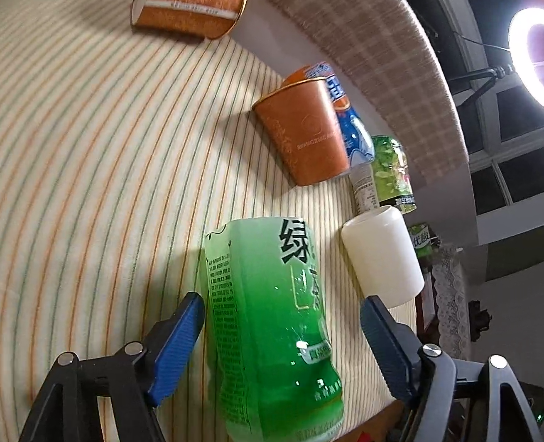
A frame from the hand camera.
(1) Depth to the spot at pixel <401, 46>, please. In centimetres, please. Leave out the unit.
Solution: 24.4
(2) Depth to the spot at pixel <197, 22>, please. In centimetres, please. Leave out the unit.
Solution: 15.9
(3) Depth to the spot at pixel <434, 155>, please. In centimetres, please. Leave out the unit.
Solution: 43.9
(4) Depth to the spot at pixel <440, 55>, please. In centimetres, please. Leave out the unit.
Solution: 87.7
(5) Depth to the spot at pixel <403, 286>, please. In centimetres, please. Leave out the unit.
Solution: 22.8
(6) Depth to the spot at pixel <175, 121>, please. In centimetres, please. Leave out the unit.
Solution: 15.8
